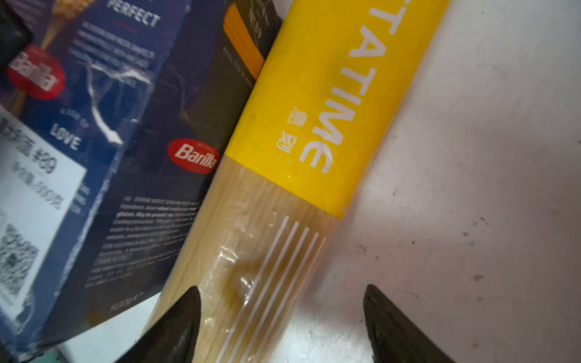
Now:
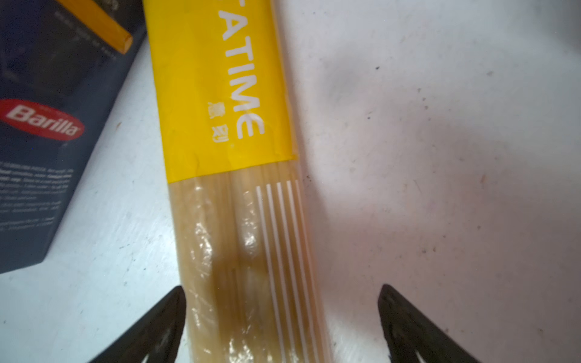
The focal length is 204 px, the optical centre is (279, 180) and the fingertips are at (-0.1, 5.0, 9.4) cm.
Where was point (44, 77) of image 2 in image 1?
[205, 114]
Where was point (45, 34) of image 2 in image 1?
[213, 70]
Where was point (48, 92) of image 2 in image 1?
[205, 128]
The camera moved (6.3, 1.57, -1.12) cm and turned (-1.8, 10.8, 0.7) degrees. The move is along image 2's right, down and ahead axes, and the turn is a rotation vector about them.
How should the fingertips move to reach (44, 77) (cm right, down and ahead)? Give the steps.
Match in image 1: (205, 114)
Lens distortion: small
With the camera's turn undone = (205, 114) rotated by (1.8, -10.8, -0.7) degrees = (156, 101)
Parallax in x = 156 - 44 = 112 px
Pixels from centre = 156 - 279 = -123 px
Depth = (focal length * move right - pixels from centre * move ahead) / parallax = (204 * 6.3 - (-123) * (-1.12)) / 112 = (1285.2 - 137.76) / 112 = 1147.44 / 112 = 10.2 cm
Right of the camera ~ -11.8 cm
Down from the camera ~ -4.9 cm
Offset = (right, down, depth) - fingertips = (-11.8, -4.9, 10.2) - (-0.1, 5.0, 9.4) = (-11.7, -9.9, 0.8) cm
Would the fingertips close on that exact spot? no
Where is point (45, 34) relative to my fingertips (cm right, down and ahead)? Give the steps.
Match in image 1: (213, 70)
Lens distortion: small
With the camera's turn undone = (213, 70) rotated by (1.8, -10.8, -0.7) degrees = (164, 53)
Parallax in x = 164 - 45 = 119 px
Pixels from centre = 164 - 279 = -115 px
Depth = (focal length * move right - pixels from centre * move ahead) / parallax = (204 * 6.3 - (-115) * (-1.12)) / 119 = (1285.2 - 128.8) / 119 = 1156.4 / 119 = 9.7 cm
Right of the camera ~ -11.1 cm
Down from the camera ~ -6.6 cm
Offset = (right, down, depth) - fingertips = (-11.1, -6.6, 9.7) - (-0.1, 5.0, 9.4) = (-11.0, -11.6, 0.3) cm
Would the fingertips close on that exact spot? no
